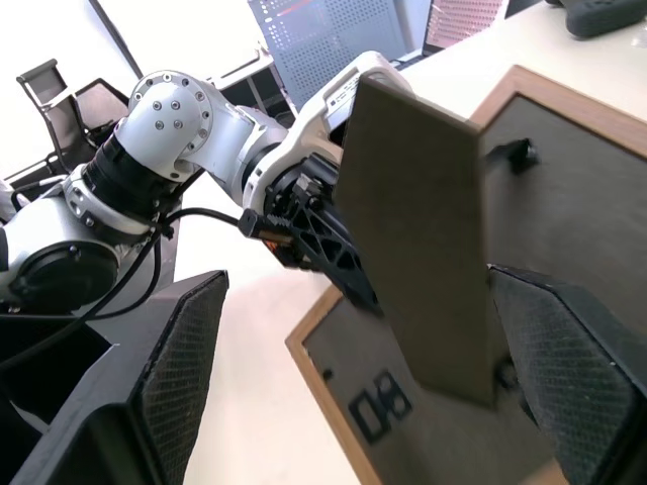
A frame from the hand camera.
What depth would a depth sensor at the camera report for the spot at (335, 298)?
~8.4 inches
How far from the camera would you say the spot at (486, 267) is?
~4.2 inches
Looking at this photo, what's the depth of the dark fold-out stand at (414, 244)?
~4.3 inches
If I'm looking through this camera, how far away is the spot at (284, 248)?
~9.2 inches
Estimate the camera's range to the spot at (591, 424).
~2.5 inches
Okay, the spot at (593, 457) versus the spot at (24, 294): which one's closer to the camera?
the spot at (593, 457)
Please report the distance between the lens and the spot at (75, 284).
~11.1 inches
